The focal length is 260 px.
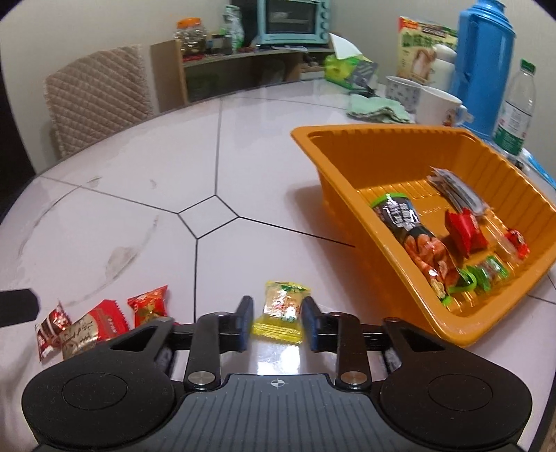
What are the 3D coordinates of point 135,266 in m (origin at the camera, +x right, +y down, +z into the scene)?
(-0.122, 0.022, 0.198)

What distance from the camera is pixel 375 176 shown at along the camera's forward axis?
263 mm

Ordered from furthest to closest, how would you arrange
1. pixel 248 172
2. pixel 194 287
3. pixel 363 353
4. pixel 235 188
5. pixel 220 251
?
pixel 248 172, pixel 235 188, pixel 220 251, pixel 194 287, pixel 363 353

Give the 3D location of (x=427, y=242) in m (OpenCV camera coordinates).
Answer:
(0.116, 0.002, 0.176)

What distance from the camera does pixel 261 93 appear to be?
54.0cm

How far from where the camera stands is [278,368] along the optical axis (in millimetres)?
147

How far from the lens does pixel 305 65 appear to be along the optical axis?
3.523 feet

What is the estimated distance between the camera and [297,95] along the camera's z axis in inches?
20.68

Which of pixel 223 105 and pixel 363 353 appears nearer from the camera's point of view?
pixel 363 353

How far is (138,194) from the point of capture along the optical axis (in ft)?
0.879

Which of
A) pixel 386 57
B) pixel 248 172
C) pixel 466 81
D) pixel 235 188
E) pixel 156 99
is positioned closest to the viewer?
pixel 235 188

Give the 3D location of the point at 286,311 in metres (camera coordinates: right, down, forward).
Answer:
(0.005, 0.040, 0.142)

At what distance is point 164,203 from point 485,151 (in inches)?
15.79

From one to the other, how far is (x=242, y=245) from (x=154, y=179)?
0.161 metres

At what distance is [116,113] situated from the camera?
80.9 cm

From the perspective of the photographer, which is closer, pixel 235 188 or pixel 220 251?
pixel 220 251

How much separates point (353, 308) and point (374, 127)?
17.9cm

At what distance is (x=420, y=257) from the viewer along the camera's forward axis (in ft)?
0.587

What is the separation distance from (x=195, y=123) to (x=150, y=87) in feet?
3.147

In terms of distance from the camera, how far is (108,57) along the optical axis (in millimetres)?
653

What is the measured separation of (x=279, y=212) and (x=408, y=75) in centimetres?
61.5

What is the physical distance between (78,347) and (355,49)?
2.574 feet

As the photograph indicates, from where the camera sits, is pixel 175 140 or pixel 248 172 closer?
pixel 248 172
